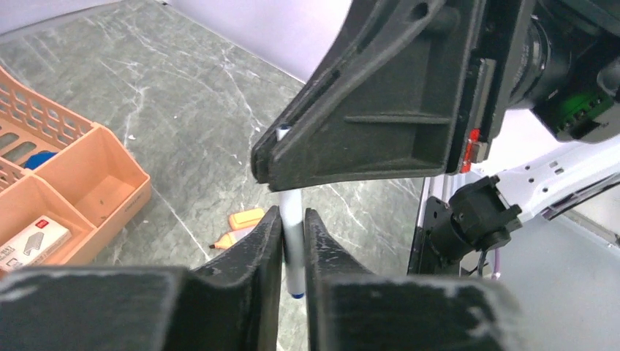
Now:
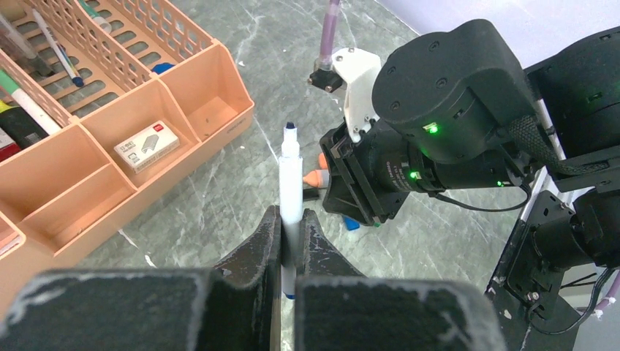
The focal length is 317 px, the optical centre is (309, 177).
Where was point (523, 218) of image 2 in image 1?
[420, 224]
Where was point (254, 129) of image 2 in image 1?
[156, 200]
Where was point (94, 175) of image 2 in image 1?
out of view
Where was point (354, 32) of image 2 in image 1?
[242, 89]
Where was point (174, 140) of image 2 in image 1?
[63, 233]
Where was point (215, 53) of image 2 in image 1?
[97, 136]
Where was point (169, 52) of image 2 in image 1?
[46, 139]
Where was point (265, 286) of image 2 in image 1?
on the gripper
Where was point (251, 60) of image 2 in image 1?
[141, 132]
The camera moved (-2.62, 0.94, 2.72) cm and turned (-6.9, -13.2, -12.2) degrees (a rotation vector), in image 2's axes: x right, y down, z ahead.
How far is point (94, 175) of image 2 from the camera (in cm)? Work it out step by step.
Same point in image 1: out of view, so can't triangulate
Depth by eye ≈ 27.5 cm
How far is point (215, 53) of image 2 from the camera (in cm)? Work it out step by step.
Same point in image 1: (97, 136)
Lens distortion: small
Without the rotation = (97, 136) rotated by (6.9, 13.2, 12.2) degrees = (201, 70)
Parallax in y = 70 − 53 = 17 px
Pixels from centre = 70 − 177 = -107 px
Depth = (focal length × move down − pixels from centre × move ahead) / parallax = (317 × 0.94 − (-107) × 2.72) / 17 = (297.98 − (-291.04)) / 17 = 589.02 / 17 = 34.6 cm
